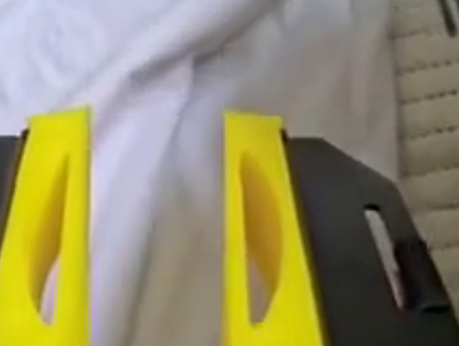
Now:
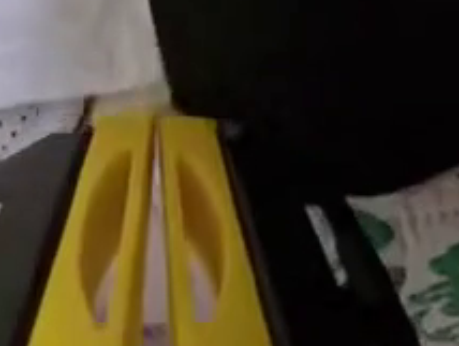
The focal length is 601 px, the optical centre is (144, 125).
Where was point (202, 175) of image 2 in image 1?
moved
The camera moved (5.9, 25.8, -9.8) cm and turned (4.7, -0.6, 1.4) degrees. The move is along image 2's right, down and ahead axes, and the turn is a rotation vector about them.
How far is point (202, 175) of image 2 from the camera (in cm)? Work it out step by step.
Match in image 1: it moved, so can't triangulate
Estimated depth ≈ 10.3 cm
